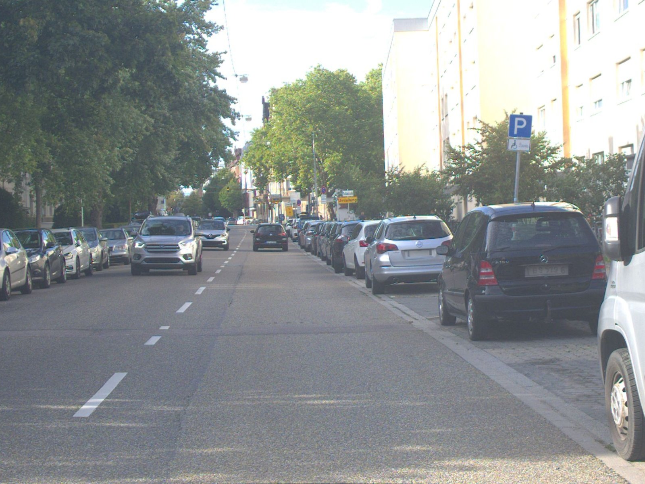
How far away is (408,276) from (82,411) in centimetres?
1549

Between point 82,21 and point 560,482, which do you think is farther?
point 82,21

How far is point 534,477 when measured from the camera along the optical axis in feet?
26.3

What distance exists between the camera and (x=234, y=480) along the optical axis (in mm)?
8135

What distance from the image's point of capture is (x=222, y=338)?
58.5ft

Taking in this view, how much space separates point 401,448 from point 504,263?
22.5ft

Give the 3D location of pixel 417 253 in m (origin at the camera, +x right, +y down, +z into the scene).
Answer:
(1.79, 0.22, 26.00)

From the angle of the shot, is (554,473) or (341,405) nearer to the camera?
(554,473)

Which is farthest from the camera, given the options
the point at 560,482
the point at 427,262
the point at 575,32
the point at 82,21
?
the point at 575,32

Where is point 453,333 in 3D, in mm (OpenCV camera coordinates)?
(1704, 1185, 17980)

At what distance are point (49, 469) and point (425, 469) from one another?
230 cm

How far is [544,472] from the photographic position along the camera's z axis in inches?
322

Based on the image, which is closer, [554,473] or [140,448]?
[554,473]

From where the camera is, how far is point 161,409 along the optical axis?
11124 millimetres

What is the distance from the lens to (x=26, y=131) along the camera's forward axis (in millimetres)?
51012

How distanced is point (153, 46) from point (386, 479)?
29.1 m

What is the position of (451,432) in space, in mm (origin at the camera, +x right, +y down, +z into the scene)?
(901, 1319, 9634)

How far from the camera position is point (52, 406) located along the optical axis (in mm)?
11234

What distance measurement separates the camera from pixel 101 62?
117 feet

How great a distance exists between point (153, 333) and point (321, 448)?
9.60 m

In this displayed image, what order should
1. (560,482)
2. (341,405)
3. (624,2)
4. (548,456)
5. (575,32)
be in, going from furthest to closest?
(575,32), (624,2), (341,405), (548,456), (560,482)

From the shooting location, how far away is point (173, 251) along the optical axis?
126ft

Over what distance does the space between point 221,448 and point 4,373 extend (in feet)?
16.3
